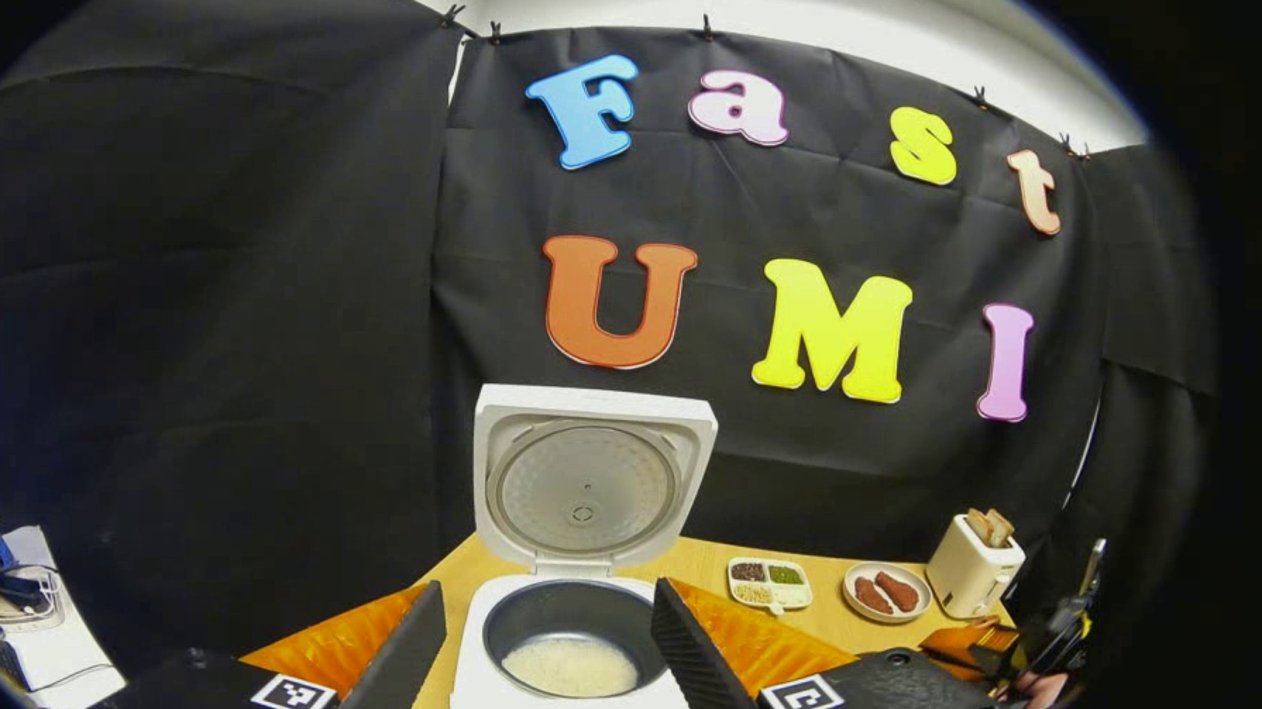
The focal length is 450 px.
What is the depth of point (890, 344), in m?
0.736
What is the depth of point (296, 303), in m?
0.664
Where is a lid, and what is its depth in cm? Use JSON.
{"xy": [590, 455], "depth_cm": 41.3}
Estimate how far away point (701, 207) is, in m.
0.819
